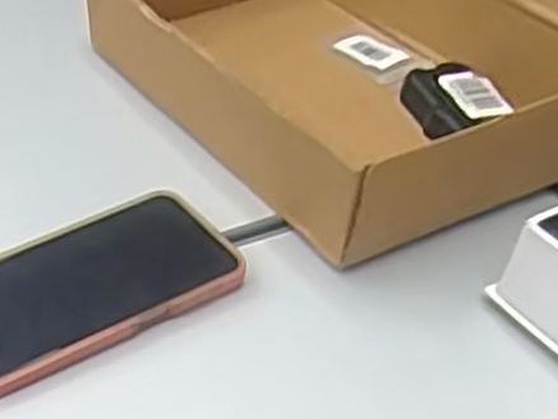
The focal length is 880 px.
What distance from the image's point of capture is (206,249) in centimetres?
48.6

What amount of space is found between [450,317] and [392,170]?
86 mm

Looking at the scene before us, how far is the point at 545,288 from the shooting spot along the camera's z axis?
482 millimetres

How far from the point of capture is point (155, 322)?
1.494 feet

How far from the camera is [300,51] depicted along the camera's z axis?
0.679m

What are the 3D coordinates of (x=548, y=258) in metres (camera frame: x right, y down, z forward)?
(0.128, 0.026, 0.475)

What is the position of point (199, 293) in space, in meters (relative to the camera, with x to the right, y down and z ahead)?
(-0.043, 0.045, 0.471)

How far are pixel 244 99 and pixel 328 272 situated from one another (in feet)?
0.365

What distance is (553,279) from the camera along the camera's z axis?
18.84 inches

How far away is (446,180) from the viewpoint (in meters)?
0.515

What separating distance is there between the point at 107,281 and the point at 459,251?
8.23 inches

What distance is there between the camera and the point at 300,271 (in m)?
0.506

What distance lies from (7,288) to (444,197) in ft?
0.814

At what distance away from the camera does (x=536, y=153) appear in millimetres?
555

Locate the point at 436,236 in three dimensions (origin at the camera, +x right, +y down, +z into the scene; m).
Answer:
(0.087, 0.018, 0.544)

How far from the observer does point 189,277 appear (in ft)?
1.535
